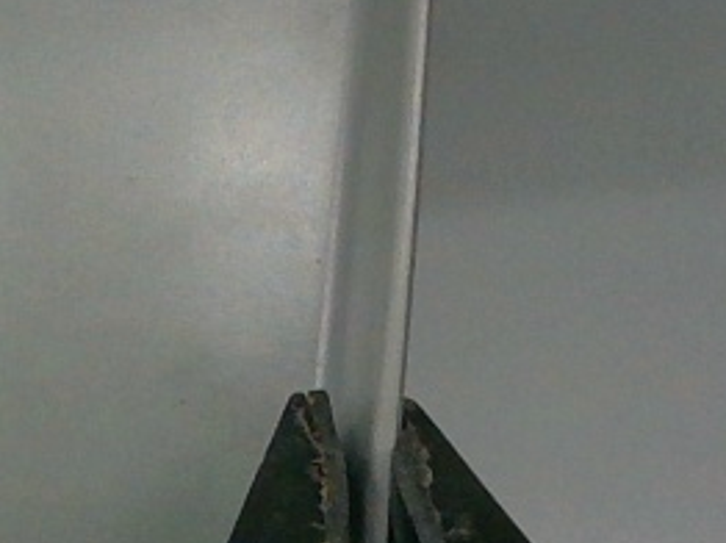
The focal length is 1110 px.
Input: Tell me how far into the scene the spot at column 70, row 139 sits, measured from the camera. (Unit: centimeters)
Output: 11.8 cm
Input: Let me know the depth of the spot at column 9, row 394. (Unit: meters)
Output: 0.111 m
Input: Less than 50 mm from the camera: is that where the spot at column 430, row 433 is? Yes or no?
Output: no
